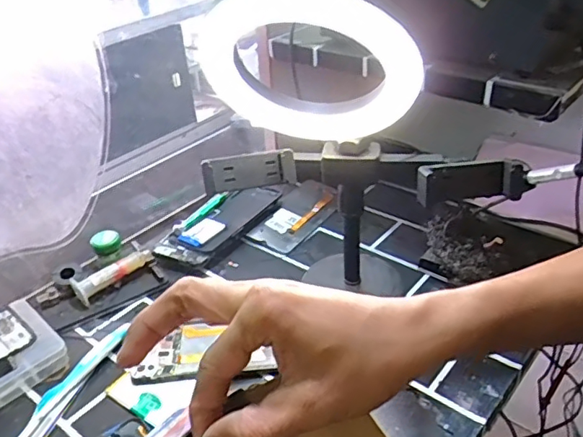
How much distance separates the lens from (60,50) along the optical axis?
535mm

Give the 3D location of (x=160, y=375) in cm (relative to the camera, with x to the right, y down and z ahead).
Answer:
(-11.6, 13.9, 48.6)

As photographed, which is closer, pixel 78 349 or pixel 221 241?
pixel 78 349

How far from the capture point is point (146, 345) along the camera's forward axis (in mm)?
282

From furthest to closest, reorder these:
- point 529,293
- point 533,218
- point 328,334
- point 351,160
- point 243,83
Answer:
point 533,218 → point 351,160 → point 243,83 → point 529,293 → point 328,334

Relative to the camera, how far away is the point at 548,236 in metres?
0.626

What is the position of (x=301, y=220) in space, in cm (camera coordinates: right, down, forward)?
(1.3, 0.2, 68.4)

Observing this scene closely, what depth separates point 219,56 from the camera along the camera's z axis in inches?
15.63

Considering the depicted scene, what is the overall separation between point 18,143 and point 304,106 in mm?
288

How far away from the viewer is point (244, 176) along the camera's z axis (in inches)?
18.18

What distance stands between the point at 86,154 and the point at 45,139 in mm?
47

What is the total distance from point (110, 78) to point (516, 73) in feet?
1.329

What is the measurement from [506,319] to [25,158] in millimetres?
466

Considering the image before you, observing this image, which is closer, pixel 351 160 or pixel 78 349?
pixel 351 160

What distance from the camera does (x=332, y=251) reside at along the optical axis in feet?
2.094

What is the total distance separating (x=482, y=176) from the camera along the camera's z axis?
0.428 meters

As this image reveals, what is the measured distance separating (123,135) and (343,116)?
0.290m

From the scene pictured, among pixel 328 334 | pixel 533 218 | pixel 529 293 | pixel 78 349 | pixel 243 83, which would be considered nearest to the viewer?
pixel 328 334

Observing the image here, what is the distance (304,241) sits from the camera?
65.4cm

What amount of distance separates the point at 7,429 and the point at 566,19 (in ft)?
1.946

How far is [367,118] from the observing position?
0.415 meters

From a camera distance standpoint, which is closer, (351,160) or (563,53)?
(351,160)

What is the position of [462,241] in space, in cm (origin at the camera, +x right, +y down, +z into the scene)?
(17.9, 2.5, 57.3)
